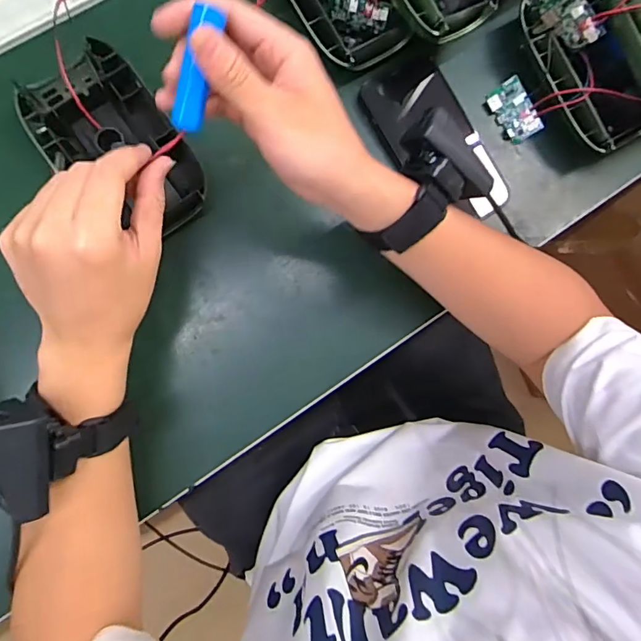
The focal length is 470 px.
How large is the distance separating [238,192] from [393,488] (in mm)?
303

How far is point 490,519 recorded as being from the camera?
0.314 metres

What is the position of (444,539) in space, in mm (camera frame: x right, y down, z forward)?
(86, 151, 327)

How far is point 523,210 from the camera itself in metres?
0.453

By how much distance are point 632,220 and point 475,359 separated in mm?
362

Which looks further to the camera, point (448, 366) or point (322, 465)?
point (448, 366)

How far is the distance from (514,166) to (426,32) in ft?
0.486

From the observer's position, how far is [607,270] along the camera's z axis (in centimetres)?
77.0

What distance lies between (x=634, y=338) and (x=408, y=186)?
0.211m

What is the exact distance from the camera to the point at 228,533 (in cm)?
56.6

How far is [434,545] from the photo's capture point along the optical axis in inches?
12.87

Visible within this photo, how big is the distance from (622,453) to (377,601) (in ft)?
0.620

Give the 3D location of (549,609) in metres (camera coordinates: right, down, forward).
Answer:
(0.120, 0.151, 0.248)

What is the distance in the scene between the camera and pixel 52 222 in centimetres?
25.7

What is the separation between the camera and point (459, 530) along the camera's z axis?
324mm

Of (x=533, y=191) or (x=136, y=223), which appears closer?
(x=136, y=223)

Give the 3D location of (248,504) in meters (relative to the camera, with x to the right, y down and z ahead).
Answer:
(-0.085, 0.216, 0.559)

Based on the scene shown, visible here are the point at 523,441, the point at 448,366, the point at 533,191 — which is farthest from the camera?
the point at 448,366

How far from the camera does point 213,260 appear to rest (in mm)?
415

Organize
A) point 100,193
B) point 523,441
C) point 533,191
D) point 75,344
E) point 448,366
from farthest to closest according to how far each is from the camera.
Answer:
point 448,366 > point 533,191 > point 523,441 > point 75,344 > point 100,193

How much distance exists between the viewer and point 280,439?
57.6 centimetres

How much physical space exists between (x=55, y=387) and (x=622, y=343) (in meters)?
0.403

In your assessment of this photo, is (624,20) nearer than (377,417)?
Yes
